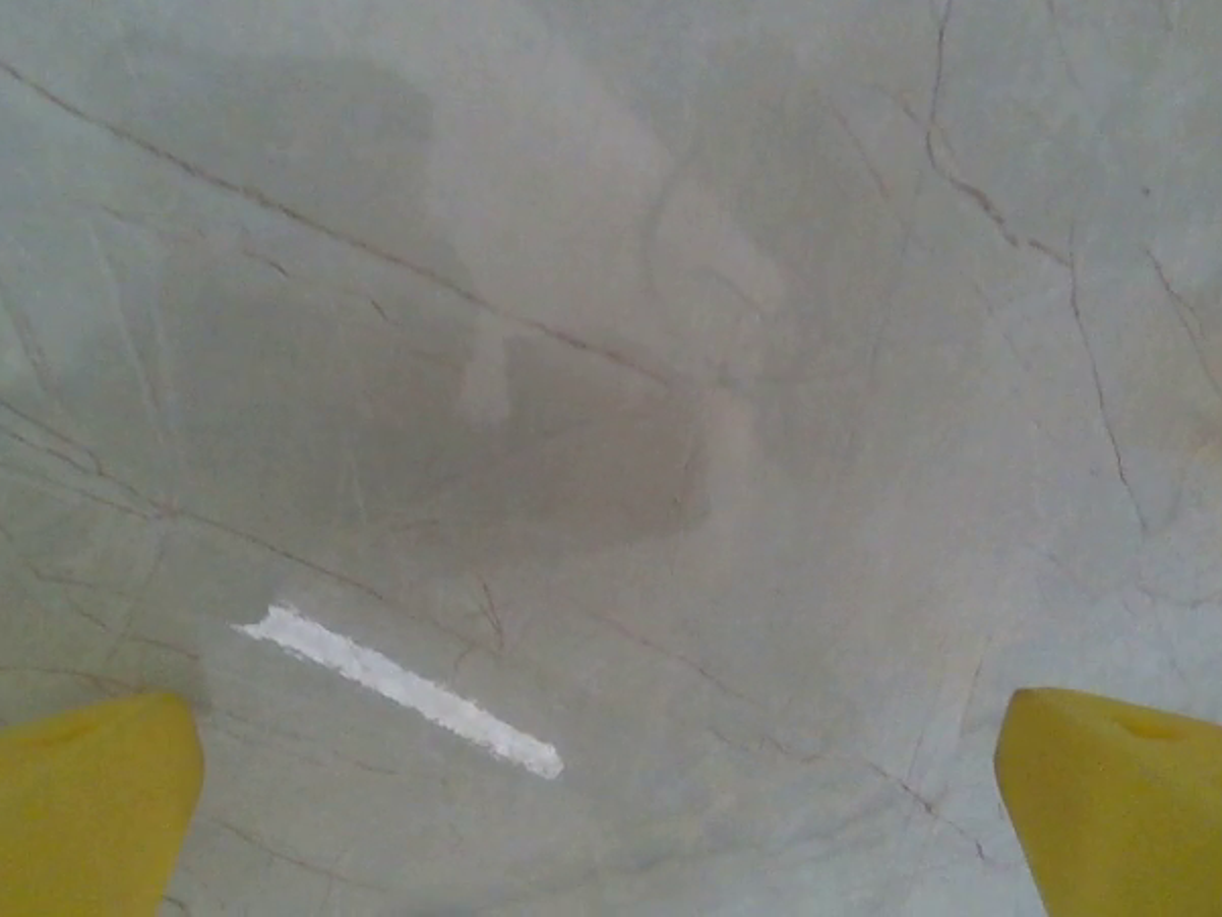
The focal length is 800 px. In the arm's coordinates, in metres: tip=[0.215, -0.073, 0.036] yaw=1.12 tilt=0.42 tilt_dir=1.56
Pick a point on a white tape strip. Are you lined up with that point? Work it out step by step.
White tape strip: at (403, 690)
Where the gripper would land: (538, 643)
Error right in the image ≈ -0.018 m
Error up in the image ≈ -0.003 m
Image right, in the arm's axes = (cos(yaw), sin(yaw)) = (cos(1.12), sin(1.12)) = (0.436, 0.900)
Image up, in the arm's axes = (-sin(yaw), cos(yaw)) = (-0.900, 0.436)
Move = error right × image right + error up × image up = -0.018 × (0.436, 0.900) + (-0.003) × (-0.900, 0.436) = (-0.005, -0.018) m
Target = tip + move = (0.215, -0.073) + (-0.005, -0.018) = (0.210, -0.091) m
Distance to move = √((-0.005)² + (-0.018)²) = 0.019 m
Lined up (within 0.02 m)? 0.019 < 0.02, so yes
